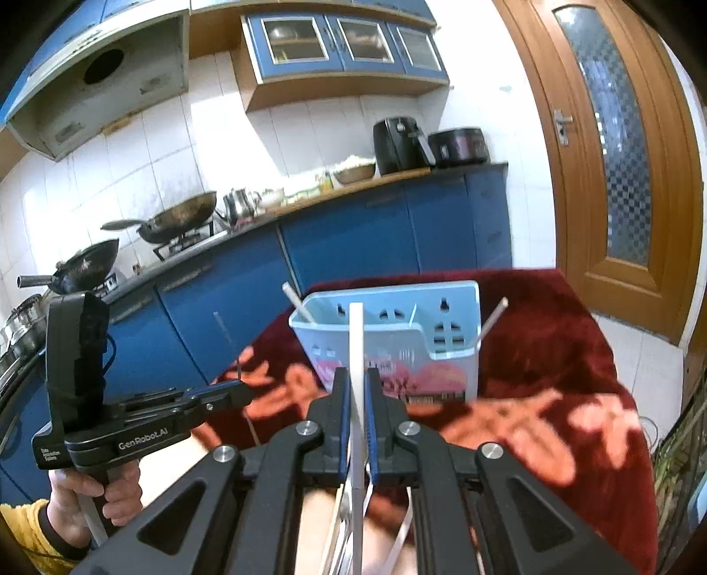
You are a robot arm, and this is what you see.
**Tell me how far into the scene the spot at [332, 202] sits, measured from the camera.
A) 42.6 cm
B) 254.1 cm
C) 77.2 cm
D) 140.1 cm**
C)

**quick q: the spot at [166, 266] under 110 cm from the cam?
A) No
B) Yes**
B)

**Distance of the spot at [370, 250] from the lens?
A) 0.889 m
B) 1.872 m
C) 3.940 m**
A)

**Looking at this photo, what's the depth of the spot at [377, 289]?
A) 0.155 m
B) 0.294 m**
B)

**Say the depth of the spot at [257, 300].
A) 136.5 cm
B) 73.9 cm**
B)

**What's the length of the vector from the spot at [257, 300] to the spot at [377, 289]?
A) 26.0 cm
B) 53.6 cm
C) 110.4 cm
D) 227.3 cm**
B)

